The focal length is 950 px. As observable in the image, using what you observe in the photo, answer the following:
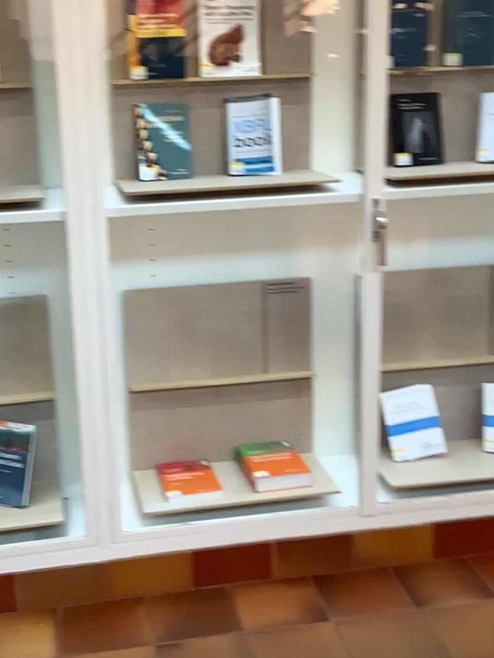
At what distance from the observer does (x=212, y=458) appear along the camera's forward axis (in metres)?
3.10

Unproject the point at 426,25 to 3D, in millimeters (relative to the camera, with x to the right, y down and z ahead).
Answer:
(541, -912, 2836)

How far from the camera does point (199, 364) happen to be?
304 cm

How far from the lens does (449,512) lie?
9.83ft

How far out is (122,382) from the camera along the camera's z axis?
2978 mm

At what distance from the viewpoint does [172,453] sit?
10.1 feet

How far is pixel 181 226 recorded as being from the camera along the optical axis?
292 cm

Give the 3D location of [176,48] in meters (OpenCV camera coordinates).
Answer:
(-0.20, -0.81, 2.69)

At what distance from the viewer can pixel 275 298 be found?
3038mm

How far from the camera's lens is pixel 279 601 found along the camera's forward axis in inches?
109

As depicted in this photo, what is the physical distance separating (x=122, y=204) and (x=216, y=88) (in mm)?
486

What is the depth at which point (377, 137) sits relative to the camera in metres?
2.63

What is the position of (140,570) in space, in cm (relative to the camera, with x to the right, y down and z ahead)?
(-31, 70, 281)
